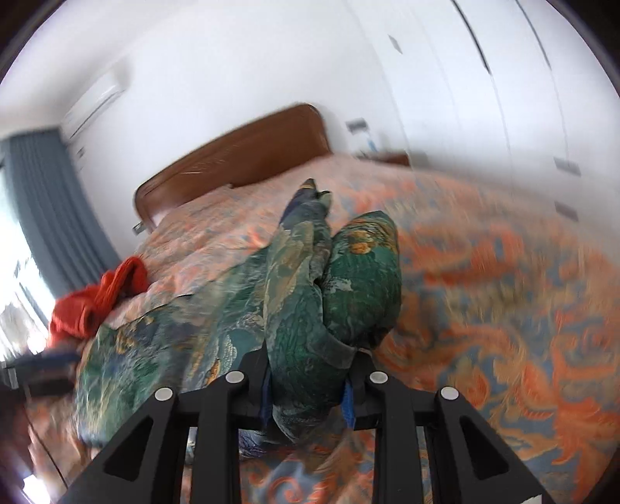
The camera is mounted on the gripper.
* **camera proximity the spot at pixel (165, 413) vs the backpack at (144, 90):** No backpack in view.
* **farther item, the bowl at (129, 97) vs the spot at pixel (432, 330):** Bowl not found.
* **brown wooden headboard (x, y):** (248, 155)
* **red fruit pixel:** No red fruit visible.
